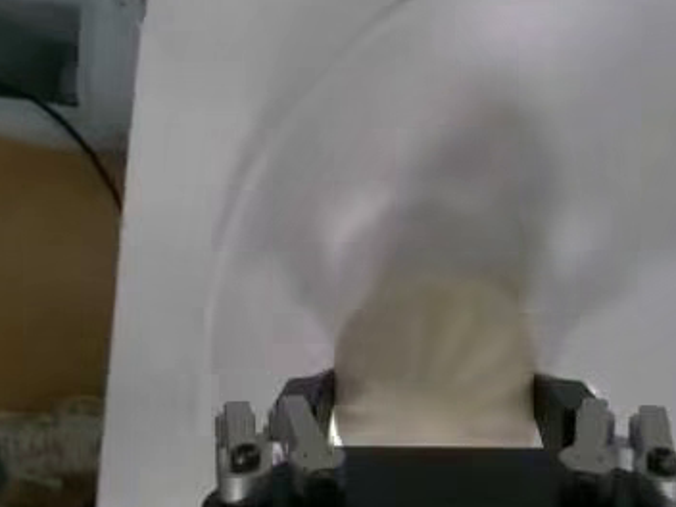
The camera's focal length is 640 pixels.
Prompt: Say how far pixel column 313, row 242 is from the cream bun at column 434, row 363. No need to be exact. Tell me briefly.
Response: My estimate is 7 cm.

Prompt: I want to know how far the cream bun at column 434, row 363 is from the camera. No need to be exact. Tell me briefly.
Response: It's 23 cm away.

Prompt: For this photo, is pixel column 644, row 348 or pixel column 66, row 394 closer to the camera? Tell me briefly.
Response: That would be pixel column 644, row 348.

Prompt: Camera-to-pixel column 603, row 8 range? No need to be exact. Tell me briefly.
Response: Looks like 23 cm.

